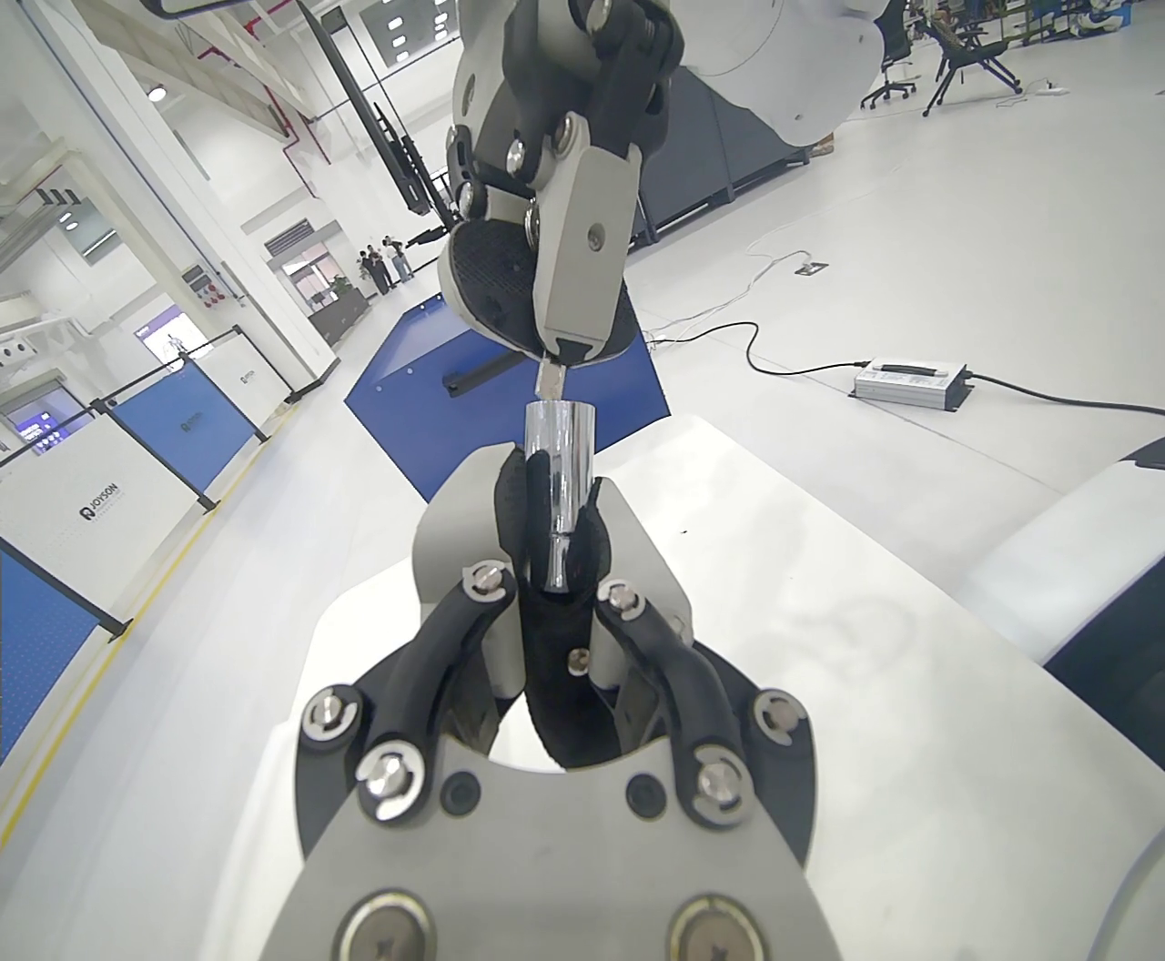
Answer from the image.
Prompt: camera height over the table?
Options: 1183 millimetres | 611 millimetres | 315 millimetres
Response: 315 millimetres

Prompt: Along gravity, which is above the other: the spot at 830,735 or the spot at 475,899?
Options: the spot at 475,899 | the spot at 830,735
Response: the spot at 475,899

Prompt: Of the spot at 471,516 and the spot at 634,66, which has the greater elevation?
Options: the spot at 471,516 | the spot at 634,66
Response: the spot at 634,66

